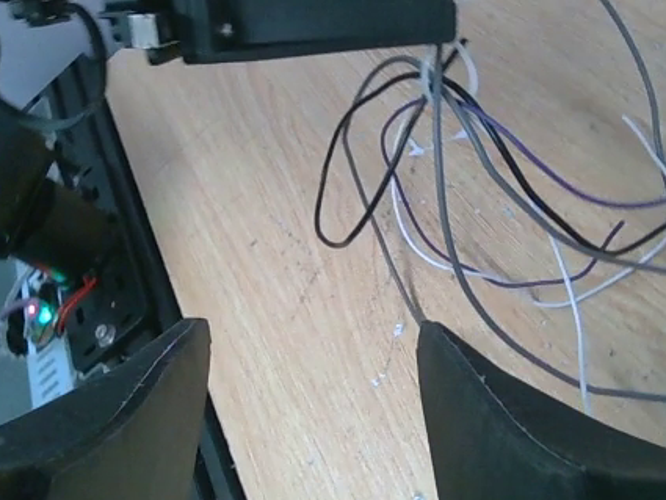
farther item, the surface at (253, 46) vs the surface at (381, 380)	The surface at (381, 380)
farther item, the surface at (381, 400) vs the surface at (35, 453)	The surface at (381, 400)
farther item, the surface at (486, 226) vs the surface at (597, 414)	The surface at (486, 226)
the surface at (445, 13) camera range	0.20 m
3D dist the surface at (486, 226) to the surface at (253, 46)	0.17 m
Distance (the surface at (381, 400), the surface at (445, 13))	0.18 m
the surface at (35, 453)–the surface at (597, 414) distance	0.23 m
